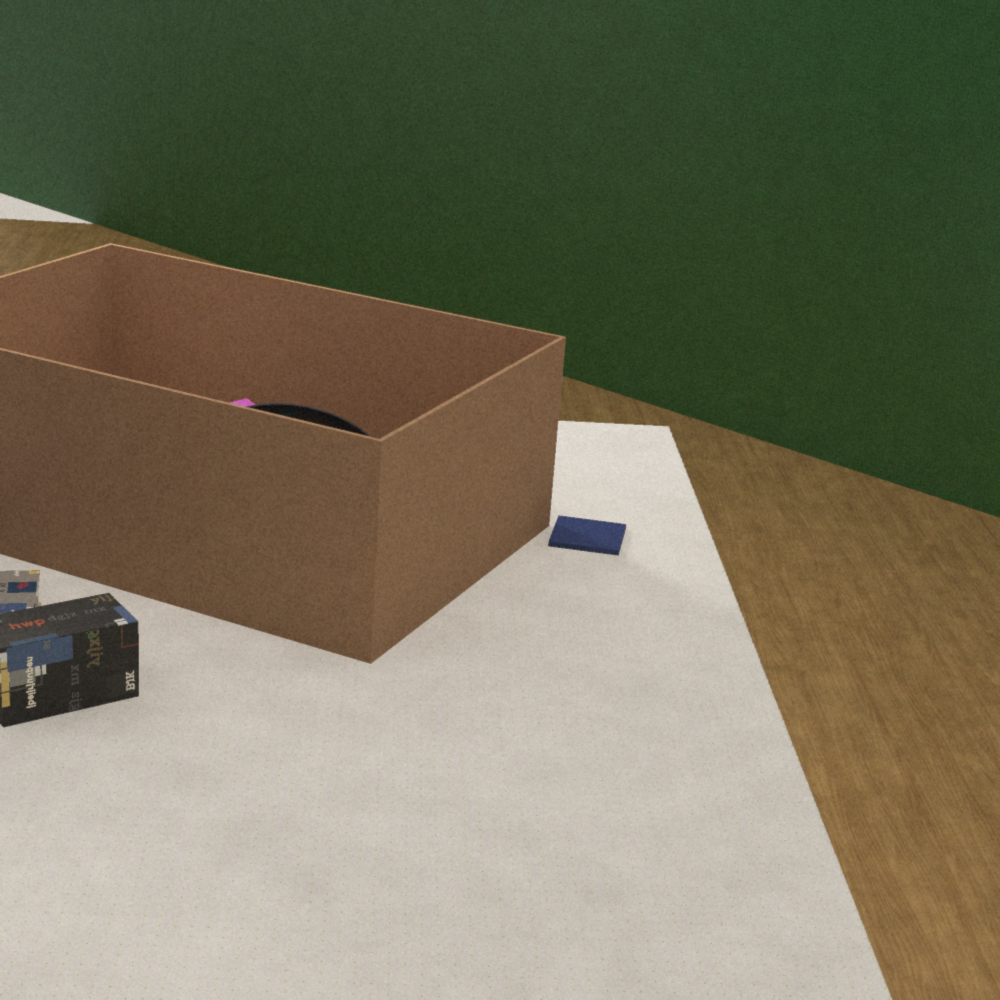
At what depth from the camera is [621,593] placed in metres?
1.833

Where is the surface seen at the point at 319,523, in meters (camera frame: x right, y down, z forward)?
(-0.165, 0.021, 1.625)

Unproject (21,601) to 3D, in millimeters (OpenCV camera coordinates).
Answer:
(-441, 93, 1639)

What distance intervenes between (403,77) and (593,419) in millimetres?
1254

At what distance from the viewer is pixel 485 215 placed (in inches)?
204.48

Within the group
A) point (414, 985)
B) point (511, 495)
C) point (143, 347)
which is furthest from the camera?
point (143, 347)

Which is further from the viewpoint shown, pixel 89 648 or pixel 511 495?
pixel 511 495

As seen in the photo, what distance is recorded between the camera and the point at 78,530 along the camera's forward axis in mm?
1759

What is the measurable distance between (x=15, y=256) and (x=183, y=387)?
4.040 m

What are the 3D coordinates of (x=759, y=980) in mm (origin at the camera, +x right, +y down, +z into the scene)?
(182, 337, 1248)

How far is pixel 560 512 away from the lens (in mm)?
2026

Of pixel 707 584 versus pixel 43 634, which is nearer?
pixel 43 634

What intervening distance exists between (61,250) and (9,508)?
4.455 m

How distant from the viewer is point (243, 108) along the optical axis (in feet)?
18.892

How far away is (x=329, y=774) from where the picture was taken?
4.800ft

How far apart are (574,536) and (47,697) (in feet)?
2.140

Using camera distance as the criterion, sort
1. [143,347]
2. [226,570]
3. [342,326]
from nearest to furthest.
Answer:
[226,570], [342,326], [143,347]

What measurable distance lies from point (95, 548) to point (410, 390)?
42.6 centimetres

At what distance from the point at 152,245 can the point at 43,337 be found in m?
4.254

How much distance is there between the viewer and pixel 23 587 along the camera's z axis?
1.667m

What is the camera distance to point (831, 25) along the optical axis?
432.1 centimetres

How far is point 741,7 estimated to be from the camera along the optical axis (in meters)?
4.471
